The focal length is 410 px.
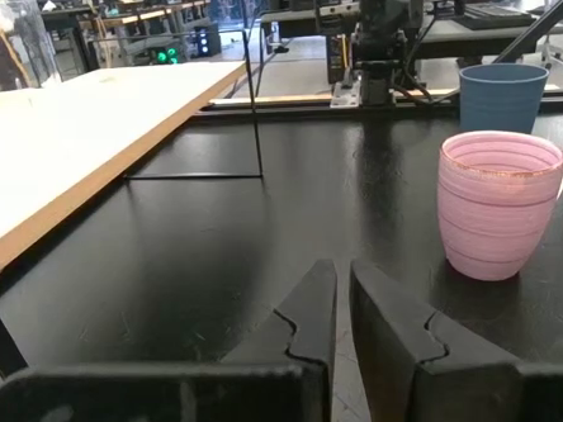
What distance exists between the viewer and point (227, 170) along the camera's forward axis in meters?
0.573

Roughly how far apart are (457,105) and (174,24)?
5.015 metres

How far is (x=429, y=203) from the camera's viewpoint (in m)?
0.442

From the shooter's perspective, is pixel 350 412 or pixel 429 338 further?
pixel 350 412

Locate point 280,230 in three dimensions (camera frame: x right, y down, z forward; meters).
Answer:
(0.000, 0.020, 0.428)

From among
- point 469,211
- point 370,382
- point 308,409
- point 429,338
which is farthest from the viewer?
point 469,211

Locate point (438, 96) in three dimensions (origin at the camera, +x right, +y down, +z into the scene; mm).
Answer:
(288, -210, 736)

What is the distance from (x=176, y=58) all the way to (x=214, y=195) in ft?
16.647

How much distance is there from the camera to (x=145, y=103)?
13.87 inches

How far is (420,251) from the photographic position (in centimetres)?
36.9

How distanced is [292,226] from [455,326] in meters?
0.366

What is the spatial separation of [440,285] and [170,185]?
1.208ft

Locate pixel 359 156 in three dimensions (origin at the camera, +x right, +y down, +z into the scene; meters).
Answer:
(0.110, -0.077, 0.572)

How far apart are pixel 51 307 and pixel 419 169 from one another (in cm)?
42.7

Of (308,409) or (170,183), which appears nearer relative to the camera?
(308,409)

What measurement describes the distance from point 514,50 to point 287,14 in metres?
0.681

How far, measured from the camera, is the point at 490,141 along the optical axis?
32.8cm

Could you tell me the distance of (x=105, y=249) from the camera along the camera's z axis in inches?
17.06

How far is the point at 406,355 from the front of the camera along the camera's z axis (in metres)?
0.062

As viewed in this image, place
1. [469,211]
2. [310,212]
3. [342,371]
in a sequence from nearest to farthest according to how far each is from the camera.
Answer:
[342,371] → [469,211] → [310,212]

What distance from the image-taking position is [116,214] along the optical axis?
0.496 meters

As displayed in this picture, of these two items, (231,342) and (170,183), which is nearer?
(231,342)

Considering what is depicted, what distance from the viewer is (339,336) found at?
0.957 feet
